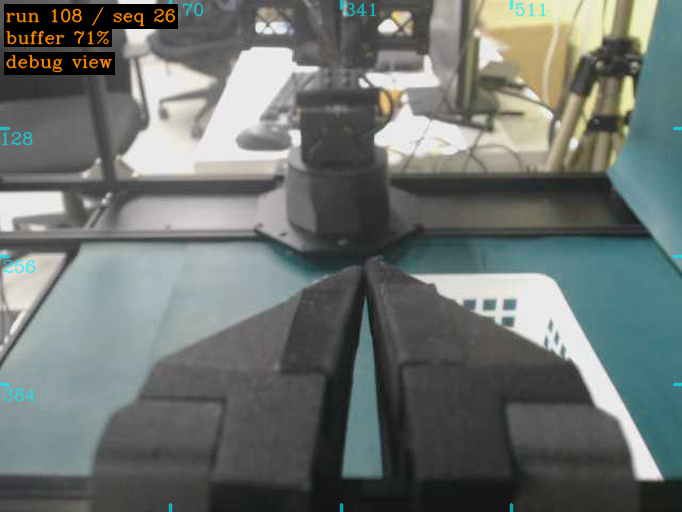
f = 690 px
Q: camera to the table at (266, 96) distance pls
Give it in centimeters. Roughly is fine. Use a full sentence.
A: Seen from the camera, the table at (266, 96) lies at a depth of 130 cm.
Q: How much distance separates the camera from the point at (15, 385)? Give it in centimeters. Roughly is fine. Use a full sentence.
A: The point at (15, 385) appears at a camera distance of 57 cm.
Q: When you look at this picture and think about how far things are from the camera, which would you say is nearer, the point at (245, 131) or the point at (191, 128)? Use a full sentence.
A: Looking at the point at (245, 131) and the point at (191, 128), what sits nearer the lens is the point at (245, 131).
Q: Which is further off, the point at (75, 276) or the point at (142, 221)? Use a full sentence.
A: Of the two, the point at (75, 276) and the point at (142, 221), the farther is the point at (142, 221).
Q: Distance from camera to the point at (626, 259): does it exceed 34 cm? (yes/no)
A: yes
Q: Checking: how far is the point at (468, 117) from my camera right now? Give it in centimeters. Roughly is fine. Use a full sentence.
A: The z-distance from the camera to the point at (468, 117) is 127 cm.
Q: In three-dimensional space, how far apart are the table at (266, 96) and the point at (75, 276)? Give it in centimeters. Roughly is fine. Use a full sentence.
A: From the table at (266, 96) to the point at (75, 276) it is 69 cm.
